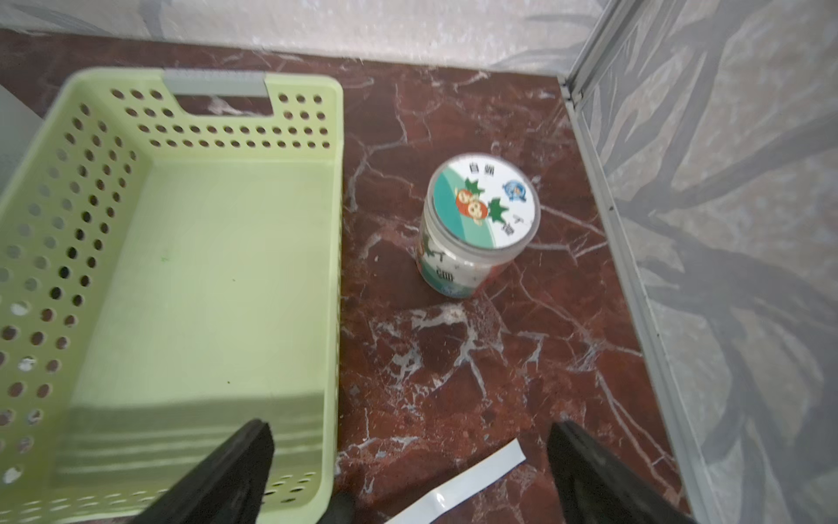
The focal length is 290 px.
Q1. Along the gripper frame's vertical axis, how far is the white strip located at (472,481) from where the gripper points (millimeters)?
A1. In the gripper's frame, the vertical correction needed to align with the white strip located at (472,481) is 146 mm down.

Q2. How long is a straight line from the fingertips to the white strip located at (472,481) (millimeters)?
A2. About 167 mm from the white strip located at (472,481).

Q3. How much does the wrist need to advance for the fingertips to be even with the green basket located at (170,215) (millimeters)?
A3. 204 mm forward.

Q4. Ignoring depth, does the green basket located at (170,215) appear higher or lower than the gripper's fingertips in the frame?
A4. In the frame, the green basket located at (170,215) appears higher than the gripper's fingertips.

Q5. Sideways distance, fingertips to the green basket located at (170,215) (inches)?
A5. 9.0 in left, more or less.

